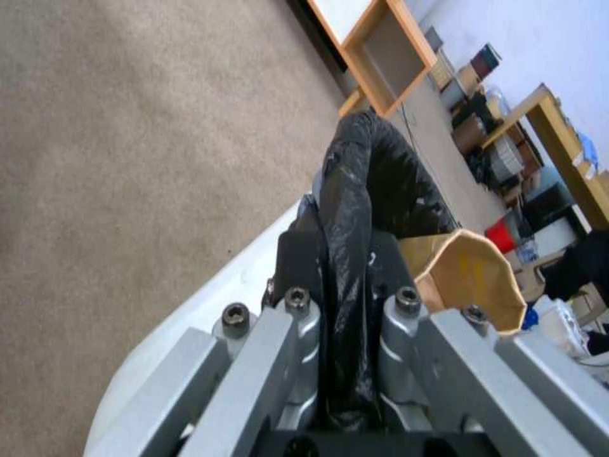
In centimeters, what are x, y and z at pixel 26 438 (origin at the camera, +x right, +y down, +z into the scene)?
(-35.3, 20.0, 38.7)

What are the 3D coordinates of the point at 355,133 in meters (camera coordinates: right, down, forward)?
(0.022, -0.031, 0.135)

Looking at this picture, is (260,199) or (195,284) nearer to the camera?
(195,284)

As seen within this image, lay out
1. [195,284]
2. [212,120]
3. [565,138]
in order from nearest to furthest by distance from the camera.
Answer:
[195,284]
[212,120]
[565,138]

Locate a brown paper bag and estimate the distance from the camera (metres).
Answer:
[473, 280], 0.231 metres

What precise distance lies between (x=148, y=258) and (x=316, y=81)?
1.051m

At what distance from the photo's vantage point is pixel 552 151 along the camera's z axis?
119.03 inches

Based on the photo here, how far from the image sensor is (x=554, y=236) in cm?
300.2

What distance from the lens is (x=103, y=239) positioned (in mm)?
540

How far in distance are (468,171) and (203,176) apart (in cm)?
296.5

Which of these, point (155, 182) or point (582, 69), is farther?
point (582, 69)

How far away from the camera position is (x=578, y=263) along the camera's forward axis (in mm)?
1946

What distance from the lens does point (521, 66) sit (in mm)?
3650

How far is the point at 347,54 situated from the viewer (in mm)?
1337

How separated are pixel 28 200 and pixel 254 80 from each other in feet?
2.372

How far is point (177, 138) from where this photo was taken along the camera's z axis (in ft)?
2.423

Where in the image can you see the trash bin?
(190, 317)

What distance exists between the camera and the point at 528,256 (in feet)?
9.490

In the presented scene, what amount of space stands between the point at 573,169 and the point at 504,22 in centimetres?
156.9
